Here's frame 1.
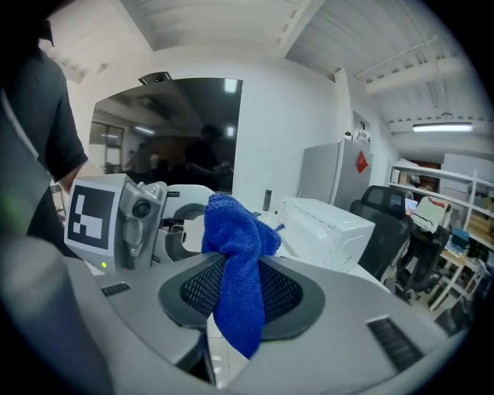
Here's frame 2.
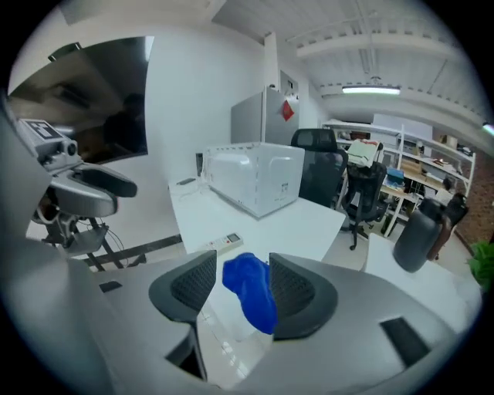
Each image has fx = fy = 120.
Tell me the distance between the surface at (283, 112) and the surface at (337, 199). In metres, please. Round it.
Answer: 2.34
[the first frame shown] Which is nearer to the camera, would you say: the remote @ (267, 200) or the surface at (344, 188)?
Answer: surface at (344, 188)
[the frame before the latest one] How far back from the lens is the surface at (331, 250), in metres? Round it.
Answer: 0.33
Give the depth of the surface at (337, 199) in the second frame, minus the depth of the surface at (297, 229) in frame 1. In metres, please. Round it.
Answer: 1.69
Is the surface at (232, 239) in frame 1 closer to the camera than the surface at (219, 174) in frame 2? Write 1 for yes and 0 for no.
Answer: 1
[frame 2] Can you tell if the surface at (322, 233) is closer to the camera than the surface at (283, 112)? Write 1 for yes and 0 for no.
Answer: 1
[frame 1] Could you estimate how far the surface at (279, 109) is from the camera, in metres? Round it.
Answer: 1.06
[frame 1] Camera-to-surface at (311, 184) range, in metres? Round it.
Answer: 1.07
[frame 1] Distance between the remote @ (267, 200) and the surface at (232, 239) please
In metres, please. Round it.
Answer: 1.13
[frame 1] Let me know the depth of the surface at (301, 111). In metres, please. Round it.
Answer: 1.09
